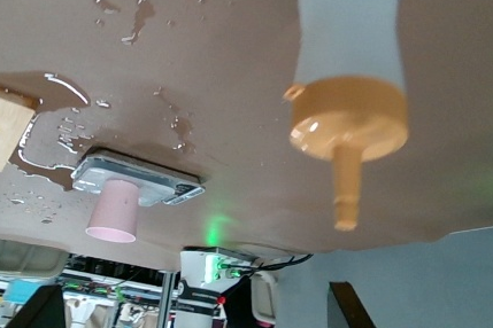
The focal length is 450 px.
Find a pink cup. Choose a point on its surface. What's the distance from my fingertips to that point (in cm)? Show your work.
Where the fingertips would meet: pixel (197, 288), depth: about 16.4 cm
Pink cup: pixel (112, 211), depth: about 66.4 cm
Forward = object depth - fingertip depth = 66.4 - 16.4 = 50.0 cm
Right of the fingertips: about -16.0 cm
Down from the fingertips: about 6.7 cm
Straight-line distance = sqrt(forward^2 + right^2 + down^2) = sqrt(50.0^2 + (-16.0)^2 + 6.7^2) = 52.9 cm
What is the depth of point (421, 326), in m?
1.55
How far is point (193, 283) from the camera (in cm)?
130.9
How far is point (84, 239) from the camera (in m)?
1.48
